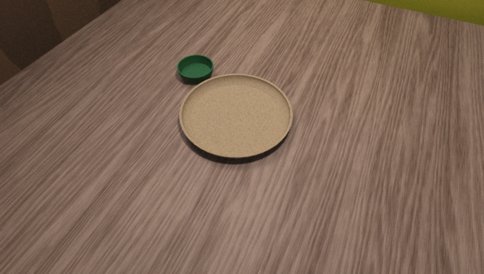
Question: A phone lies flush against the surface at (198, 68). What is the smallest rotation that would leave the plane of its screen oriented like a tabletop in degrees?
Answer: 0

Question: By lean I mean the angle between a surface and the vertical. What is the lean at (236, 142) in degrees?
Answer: 90

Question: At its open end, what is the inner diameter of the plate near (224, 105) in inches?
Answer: 6.7

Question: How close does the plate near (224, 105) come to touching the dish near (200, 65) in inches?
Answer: 0.3

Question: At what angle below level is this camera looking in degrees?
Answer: 52

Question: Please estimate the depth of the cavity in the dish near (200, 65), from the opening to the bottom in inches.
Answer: 0.6

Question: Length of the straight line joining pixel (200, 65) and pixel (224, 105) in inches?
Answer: 4.5

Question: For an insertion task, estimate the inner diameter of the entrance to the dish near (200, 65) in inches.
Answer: 2.4

